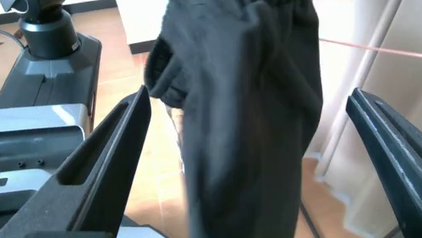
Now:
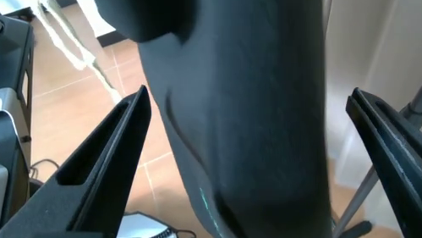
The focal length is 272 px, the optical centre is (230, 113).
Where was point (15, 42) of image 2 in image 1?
[88, 60]
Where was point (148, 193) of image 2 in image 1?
[156, 207]
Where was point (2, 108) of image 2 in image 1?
[76, 123]
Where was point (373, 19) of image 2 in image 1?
[405, 85]
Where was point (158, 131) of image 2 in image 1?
[174, 146]
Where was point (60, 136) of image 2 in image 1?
hidden
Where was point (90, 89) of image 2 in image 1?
[115, 93]
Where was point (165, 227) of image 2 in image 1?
out of view
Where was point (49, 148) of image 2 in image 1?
hidden
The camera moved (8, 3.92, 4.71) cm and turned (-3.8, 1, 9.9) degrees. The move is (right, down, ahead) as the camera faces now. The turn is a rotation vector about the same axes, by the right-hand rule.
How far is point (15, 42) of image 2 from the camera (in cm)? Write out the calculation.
In image 1: (88, 60)
Lens distortion: too large to triangulate
Depth by eye ≈ 49.2 cm
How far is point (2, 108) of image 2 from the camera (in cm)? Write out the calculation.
In image 1: (76, 123)
Lens distortion: too large to triangulate
Depth by eye ≈ 39.3 cm
